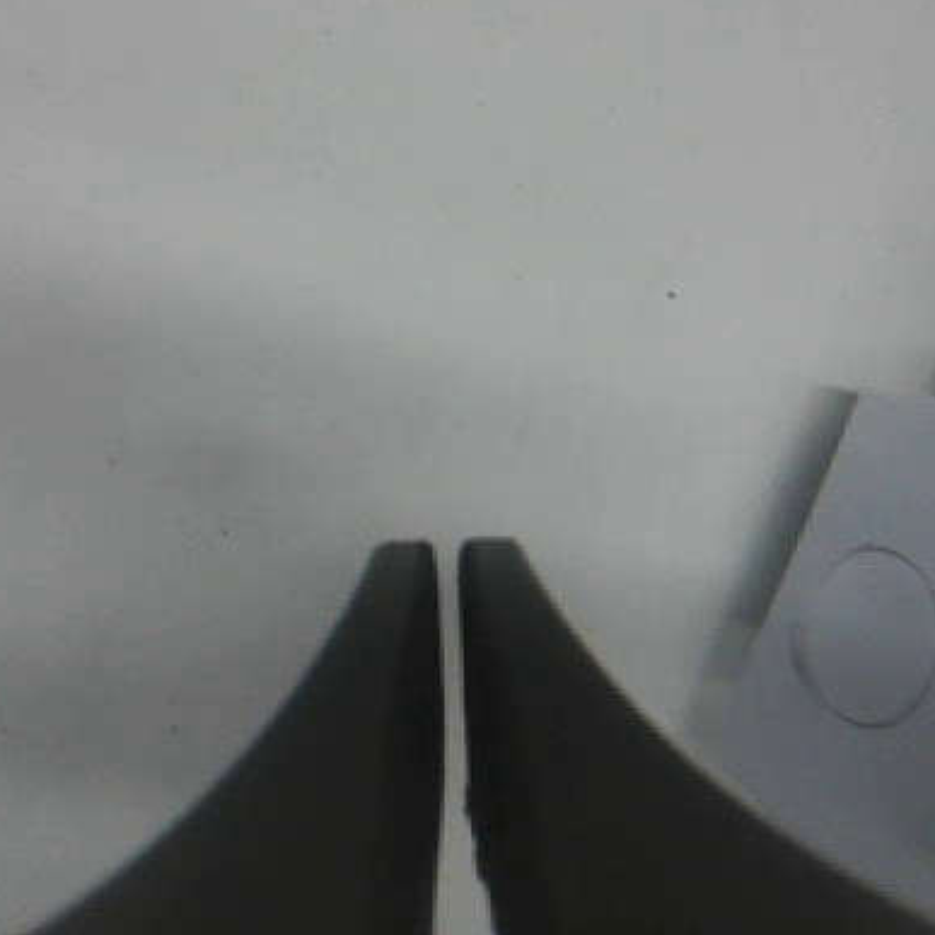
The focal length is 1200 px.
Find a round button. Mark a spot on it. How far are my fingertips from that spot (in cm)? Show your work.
Where the fingertips would meet: pixel (435, 628), depth ≈ 12.0 cm
Round button: pixel (880, 624), depth ≈ 23.3 cm
Ahead = object depth - fingertip depth = 23.3 - 12.0 = 11.3 cm
Right of the fingertips ≈ 8.5 cm
Down from the fingertips ≈ 2.8 cm
Distance = √(ahead² + right² + down²) = √(11.3² + 8.5² + 2.8²) = 14.4 cm
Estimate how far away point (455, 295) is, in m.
0.24
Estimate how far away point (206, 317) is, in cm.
22.2
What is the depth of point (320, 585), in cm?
24.9
